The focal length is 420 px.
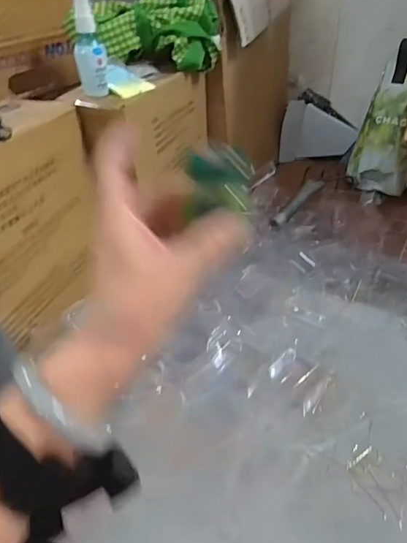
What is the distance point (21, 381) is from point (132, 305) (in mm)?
72

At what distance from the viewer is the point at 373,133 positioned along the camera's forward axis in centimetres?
90.2

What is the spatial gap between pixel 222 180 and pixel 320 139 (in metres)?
0.91

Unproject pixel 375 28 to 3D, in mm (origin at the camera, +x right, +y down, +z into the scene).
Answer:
(381, -533, 936)

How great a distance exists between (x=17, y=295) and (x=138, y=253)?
35.0 cm

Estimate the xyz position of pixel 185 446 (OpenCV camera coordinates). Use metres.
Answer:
(-0.020, 0.196, 0.455)

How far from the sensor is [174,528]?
1.281 feet

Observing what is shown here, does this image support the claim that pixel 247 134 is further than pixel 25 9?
Yes

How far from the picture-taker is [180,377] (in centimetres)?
51.8

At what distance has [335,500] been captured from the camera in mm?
403

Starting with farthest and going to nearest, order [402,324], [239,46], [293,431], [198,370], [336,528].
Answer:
[239,46] > [402,324] > [198,370] > [293,431] > [336,528]

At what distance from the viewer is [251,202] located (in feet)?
2.57

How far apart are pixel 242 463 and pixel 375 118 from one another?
77.9cm

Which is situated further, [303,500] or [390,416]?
[390,416]

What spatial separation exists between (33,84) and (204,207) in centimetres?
64.2

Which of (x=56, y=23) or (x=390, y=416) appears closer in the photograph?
(x=390, y=416)

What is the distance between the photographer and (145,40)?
2.294 feet

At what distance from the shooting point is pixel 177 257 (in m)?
0.25

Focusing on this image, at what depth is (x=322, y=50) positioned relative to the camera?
1.02 m

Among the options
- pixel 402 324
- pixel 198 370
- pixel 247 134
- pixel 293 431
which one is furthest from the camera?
pixel 247 134

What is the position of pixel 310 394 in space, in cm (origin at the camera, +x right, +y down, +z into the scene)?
(13.3, 15.3, 50.3)

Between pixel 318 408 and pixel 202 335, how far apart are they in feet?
0.58

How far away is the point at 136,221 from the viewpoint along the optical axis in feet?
0.82
